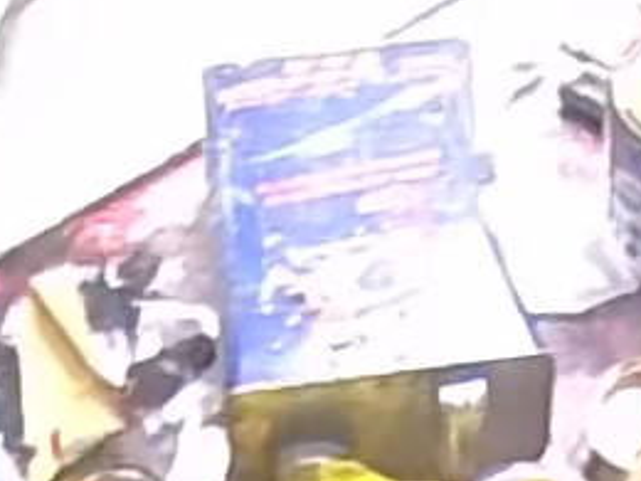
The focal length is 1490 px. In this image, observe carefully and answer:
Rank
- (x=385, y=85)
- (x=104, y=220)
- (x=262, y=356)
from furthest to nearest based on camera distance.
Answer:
(x=104, y=220) > (x=385, y=85) > (x=262, y=356)

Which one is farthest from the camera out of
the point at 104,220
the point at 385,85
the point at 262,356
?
the point at 104,220

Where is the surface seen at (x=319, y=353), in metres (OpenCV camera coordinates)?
(-0.001, 0.056, 0.736)

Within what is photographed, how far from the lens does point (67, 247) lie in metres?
0.97

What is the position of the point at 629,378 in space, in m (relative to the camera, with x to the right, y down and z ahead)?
(0.165, 0.074, 0.791)

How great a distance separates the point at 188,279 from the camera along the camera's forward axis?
36.66 inches

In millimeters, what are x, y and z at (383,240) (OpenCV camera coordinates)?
(33, 0, 780)

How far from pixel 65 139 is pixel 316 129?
1.16m

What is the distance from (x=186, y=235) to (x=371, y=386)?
0.24m

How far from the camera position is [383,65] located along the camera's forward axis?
87.0 centimetres

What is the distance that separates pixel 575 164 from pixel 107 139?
3.467ft

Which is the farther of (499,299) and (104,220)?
(104,220)

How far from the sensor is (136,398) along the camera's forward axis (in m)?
0.86

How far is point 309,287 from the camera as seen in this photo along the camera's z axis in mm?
765

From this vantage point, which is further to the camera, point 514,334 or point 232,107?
point 232,107

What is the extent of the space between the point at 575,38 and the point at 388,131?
27.7 cm

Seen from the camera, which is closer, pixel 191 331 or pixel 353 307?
pixel 353 307

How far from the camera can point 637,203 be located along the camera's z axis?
0.84m

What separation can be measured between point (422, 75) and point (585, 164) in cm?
18.0

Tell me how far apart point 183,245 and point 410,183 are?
0.21m

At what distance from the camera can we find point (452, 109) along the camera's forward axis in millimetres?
828

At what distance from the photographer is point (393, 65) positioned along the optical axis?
2.848 ft

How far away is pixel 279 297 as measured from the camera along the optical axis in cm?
76.3
